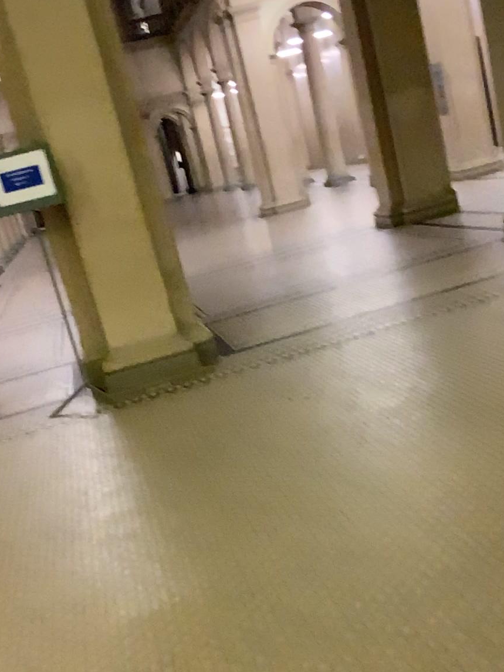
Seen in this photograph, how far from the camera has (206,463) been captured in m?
4.67

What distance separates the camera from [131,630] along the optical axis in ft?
10.3

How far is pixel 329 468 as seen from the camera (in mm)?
4202

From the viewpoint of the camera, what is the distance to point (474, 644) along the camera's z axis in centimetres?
253

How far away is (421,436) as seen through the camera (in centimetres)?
429

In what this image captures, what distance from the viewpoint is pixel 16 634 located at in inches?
131

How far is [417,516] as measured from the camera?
3470mm

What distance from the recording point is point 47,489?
490 centimetres

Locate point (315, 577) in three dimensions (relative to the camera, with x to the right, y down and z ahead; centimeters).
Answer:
(22, 84, 318)

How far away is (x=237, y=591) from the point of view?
127 inches
